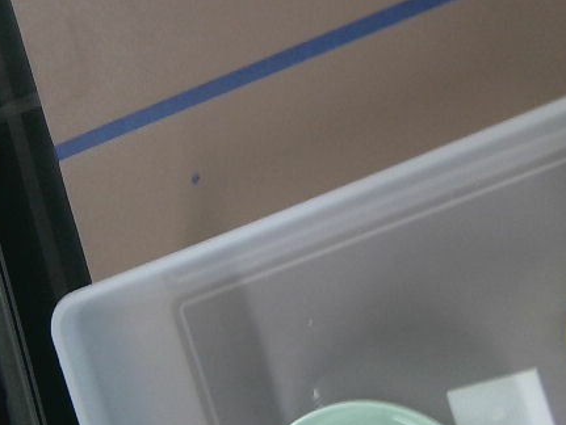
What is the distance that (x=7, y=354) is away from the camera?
1.144 metres

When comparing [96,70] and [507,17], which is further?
[96,70]

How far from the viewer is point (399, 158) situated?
1.070ft

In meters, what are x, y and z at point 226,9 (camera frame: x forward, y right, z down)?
(0.348, -0.032, -0.116)

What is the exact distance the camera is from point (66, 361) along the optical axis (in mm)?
246

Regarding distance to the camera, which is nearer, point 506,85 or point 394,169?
point 394,169

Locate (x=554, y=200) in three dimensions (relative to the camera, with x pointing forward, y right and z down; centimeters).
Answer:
(30.8, 13.5, -0.6)

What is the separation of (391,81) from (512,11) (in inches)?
2.72

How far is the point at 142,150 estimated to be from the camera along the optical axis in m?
0.357

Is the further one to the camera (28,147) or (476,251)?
(28,147)

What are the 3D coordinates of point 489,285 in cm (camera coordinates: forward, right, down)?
(31.3, 10.4, 3.7)

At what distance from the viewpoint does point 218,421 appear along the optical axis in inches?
13.34

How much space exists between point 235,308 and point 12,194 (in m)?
1.065

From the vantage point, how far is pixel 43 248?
4.040ft

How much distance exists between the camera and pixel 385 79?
1.079 ft

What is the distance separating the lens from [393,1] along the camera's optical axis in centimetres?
32.9

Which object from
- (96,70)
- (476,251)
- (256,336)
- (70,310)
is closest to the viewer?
(70,310)

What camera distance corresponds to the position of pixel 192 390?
34.2cm

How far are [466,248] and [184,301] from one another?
0.511 feet

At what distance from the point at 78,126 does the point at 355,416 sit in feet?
0.758

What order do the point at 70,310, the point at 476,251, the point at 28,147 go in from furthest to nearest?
the point at 28,147, the point at 476,251, the point at 70,310

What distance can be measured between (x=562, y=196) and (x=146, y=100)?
0.761 feet

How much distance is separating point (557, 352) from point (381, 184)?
0.149 meters
